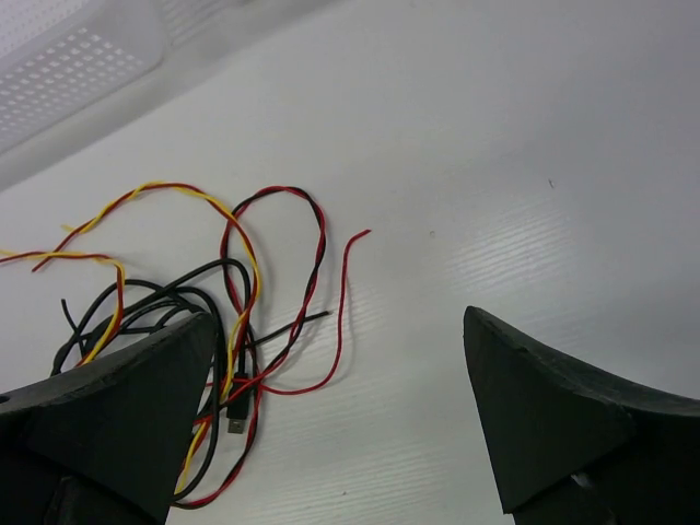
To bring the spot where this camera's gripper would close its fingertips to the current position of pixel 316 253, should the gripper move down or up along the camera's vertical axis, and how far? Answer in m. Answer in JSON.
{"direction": "up", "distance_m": 0.029}

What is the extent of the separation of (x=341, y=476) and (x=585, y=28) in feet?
1.237

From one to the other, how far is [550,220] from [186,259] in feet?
0.962

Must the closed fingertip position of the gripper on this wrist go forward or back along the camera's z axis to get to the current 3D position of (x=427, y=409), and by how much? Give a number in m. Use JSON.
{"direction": "forward", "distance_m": 0.158}

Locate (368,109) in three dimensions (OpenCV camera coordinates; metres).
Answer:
(0.013, -0.127, 0.352)

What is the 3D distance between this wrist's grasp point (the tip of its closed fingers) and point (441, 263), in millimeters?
186

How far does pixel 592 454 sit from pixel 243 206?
333mm

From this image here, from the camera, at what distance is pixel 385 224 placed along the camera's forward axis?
13.17 inches

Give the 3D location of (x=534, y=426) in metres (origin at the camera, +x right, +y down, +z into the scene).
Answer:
(0.039, 0.035, 0.093)

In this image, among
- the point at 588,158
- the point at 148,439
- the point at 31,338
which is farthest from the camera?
the point at 31,338

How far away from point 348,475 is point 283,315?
128mm

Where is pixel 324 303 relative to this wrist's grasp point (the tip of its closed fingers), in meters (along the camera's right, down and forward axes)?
(-0.016, 0.010, 0.188)

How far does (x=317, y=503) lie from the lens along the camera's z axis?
0.317 m

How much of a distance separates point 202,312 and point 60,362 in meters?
0.141

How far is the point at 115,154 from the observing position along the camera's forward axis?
0.408 meters

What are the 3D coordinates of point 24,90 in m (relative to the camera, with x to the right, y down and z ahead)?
(-0.272, -0.146, 0.355)

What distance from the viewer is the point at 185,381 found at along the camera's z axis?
12.4 centimetres

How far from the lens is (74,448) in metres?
0.076

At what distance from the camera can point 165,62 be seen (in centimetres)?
40.9

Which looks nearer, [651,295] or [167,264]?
[651,295]

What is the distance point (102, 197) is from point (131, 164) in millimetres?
42

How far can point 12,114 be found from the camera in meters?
0.381

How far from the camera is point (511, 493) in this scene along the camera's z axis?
0.107m

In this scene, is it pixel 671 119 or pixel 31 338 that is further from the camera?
pixel 31 338

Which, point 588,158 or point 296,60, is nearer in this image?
point 588,158

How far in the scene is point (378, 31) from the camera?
35.9cm

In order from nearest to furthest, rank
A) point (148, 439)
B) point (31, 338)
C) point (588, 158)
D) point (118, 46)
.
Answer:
1. point (148, 439)
2. point (588, 158)
3. point (118, 46)
4. point (31, 338)
